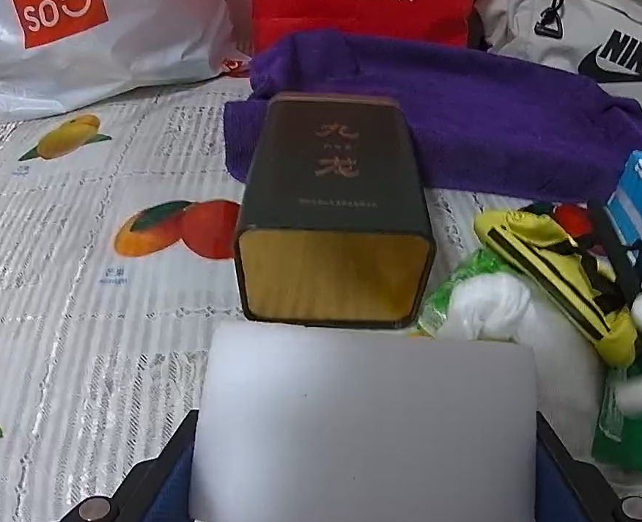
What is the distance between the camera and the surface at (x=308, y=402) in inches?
Roughly 3.9 inches.
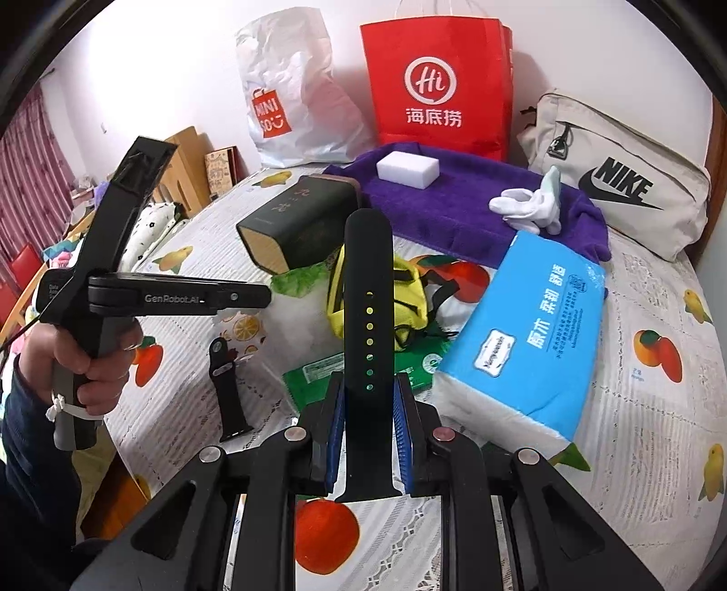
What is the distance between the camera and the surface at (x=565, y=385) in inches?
Roughly 4.6 inches.
